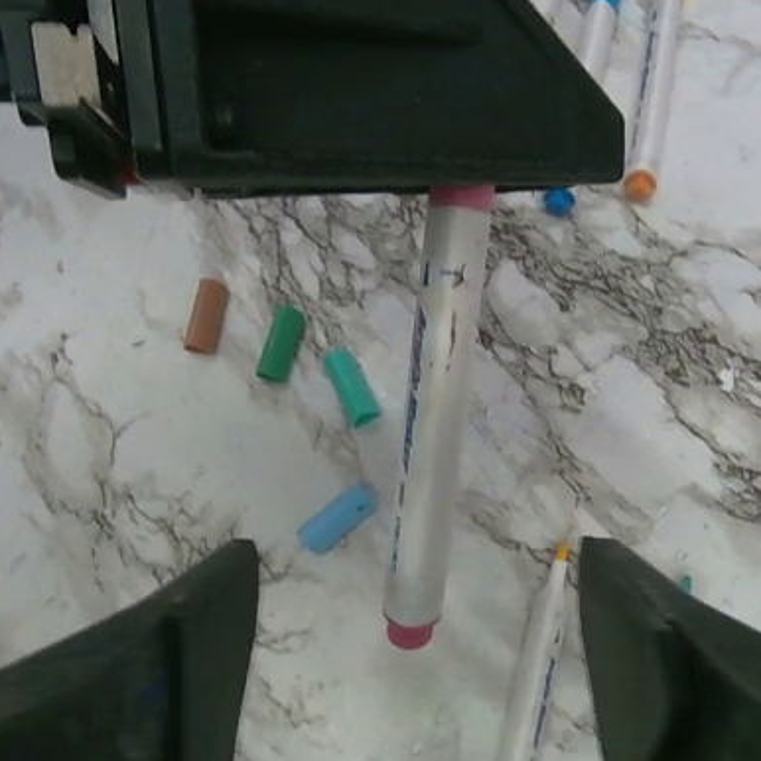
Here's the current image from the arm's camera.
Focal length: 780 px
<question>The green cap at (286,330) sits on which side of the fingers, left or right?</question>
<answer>Left.</answer>
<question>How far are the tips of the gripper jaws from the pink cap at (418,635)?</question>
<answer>approx 1.2 inches</answer>
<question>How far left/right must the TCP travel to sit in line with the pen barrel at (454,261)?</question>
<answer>Should be 0.3 inches right.</answer>
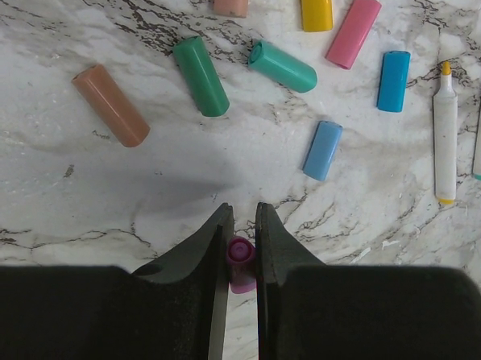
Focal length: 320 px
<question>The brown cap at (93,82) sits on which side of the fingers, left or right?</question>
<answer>Left.</answer>
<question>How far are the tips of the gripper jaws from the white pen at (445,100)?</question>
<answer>approx 5.4 inches</answer>
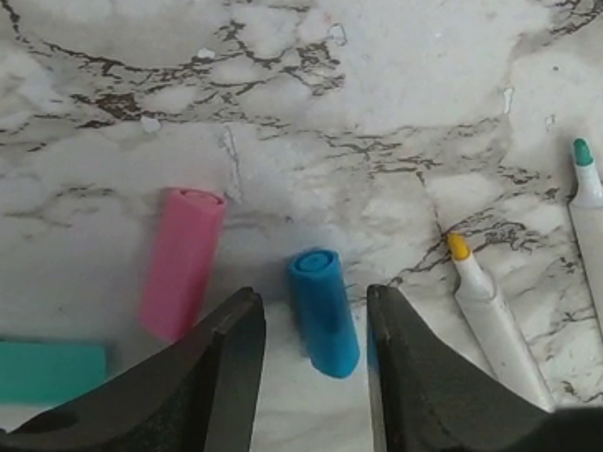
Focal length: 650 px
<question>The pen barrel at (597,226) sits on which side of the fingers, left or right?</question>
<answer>Right.</answer>
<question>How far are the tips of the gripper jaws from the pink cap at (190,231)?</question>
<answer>approx 1.3 inches</answer>
